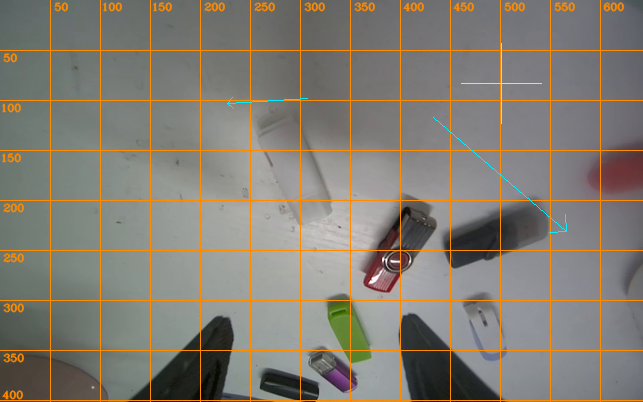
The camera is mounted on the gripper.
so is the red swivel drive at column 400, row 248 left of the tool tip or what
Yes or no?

No

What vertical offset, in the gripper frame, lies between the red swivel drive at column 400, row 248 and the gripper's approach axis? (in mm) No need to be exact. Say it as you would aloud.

Seven millimetres up

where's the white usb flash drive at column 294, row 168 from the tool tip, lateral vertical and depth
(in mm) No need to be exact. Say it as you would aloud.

Thirteen millimetres to the left, forty-nine millimetres up, forty-seven millimetres forward

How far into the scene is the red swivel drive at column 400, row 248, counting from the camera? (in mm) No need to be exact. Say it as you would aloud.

One hundred twenty-eight millimetres

